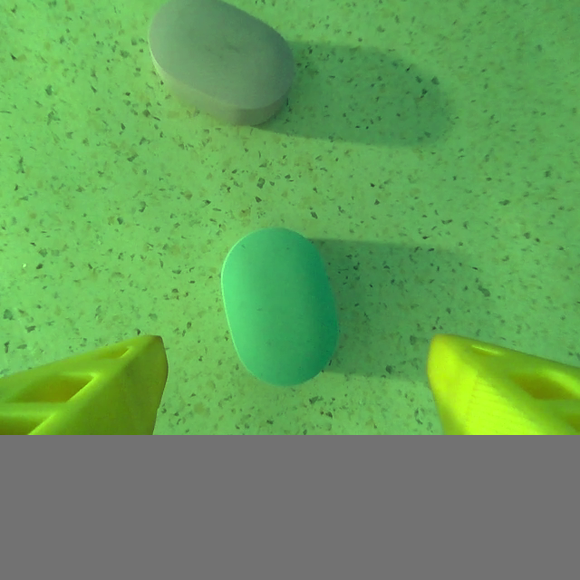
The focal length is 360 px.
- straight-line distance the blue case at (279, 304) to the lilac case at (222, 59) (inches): 3.8
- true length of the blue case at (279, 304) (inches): 2.3
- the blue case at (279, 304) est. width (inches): 1.6
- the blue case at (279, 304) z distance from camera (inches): 5.1
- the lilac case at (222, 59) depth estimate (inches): 5.4
